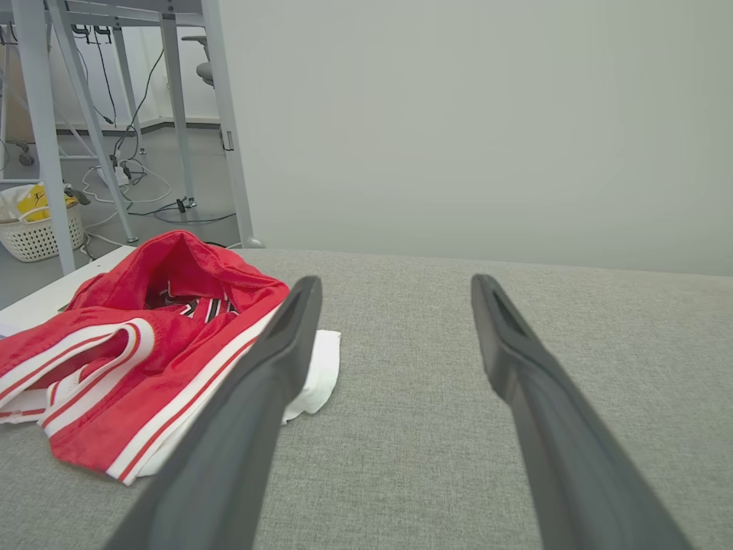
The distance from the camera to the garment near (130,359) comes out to 26.6 cm.
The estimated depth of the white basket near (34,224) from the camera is 116.3 cm.
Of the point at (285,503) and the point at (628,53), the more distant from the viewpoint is the point at (628,53).
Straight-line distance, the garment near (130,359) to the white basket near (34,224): 126.9 cm.
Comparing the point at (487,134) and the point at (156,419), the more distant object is the point at (487,134).
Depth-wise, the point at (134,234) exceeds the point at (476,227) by 65.3 cm.
